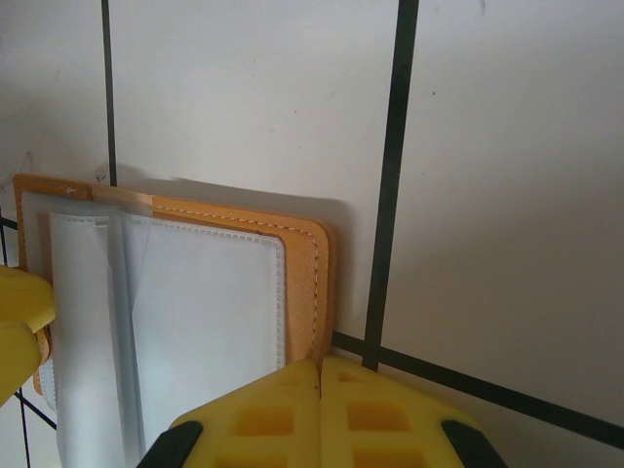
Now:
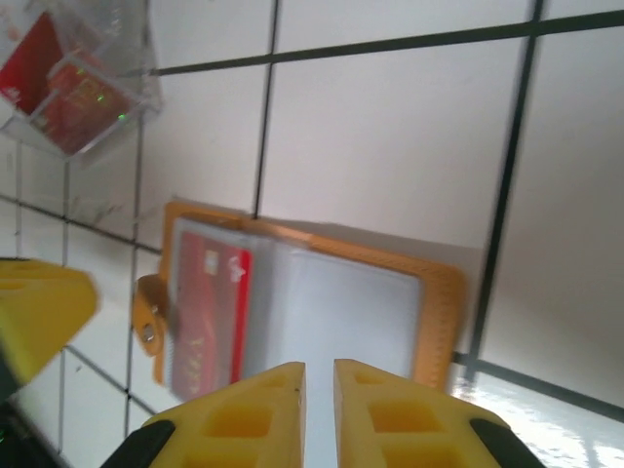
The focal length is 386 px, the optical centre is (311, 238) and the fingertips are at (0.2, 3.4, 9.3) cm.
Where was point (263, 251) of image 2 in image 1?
[114, 223]
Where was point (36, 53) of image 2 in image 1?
out of view
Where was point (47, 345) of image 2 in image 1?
out of view
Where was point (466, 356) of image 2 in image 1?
[360, 342]
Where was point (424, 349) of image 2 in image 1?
[296, 332]
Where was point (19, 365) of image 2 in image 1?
out of view
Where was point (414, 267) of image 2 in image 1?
[272, 226]
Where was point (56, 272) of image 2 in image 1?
out of view
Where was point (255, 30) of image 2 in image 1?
out of view
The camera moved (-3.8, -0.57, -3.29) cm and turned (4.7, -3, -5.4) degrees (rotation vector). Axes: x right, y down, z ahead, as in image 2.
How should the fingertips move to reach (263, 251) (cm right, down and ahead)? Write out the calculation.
In image 1: (114, 223)
Lens distortion: small
Corrected for the turn = (114, 223) rotated by (-4.7, 3, 5.4) degrees = (140, 238)
Parallax in x = 140 - 263 = -123 px
Pixels from centre = 140 - 311 = -171 px
Depth = (focal length * move right - pixels from centre * move ahead) / parallax = (386 * (-3.8) - (-171) * (-3.29)) / (-123) = (-1466.8 - 562.59) / (-123) = -2029.39 / (-123) = 16.5 cm
Right of the camera = (x - centre x) * depth / focal length = (263 - 311) * 16.5 / 386 = -2.1 cm
Down from the camera = (y - centre y) * depth / focal length = (251 - 238) * 16.5 / 386 = 0.6 cm
Offset = (right, down, depth) - fingertips = (-2.1, 0.6, 16.5) - (0.2, 3.4, 9.3) = (-2.3, -2.8, 7.2) cm
If I closed now, would that point be between the fingertips? no
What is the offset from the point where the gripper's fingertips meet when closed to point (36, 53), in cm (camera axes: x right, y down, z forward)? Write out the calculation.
In image 1: out of view, so can't triangulate
Estimated depth ≈ 19.9 cm
Right of the camera ≈ -14.4 cm
Down from the camera ≈ -9.7 cm
Offset = (right, down, depth) - fingertips = (-14.4, -9.7, 19.9) - (0.2, 3.4, 9.3) = (-14.6, -13.1, 10.6) cm
If I closed now, would that point be between the fingertips? no
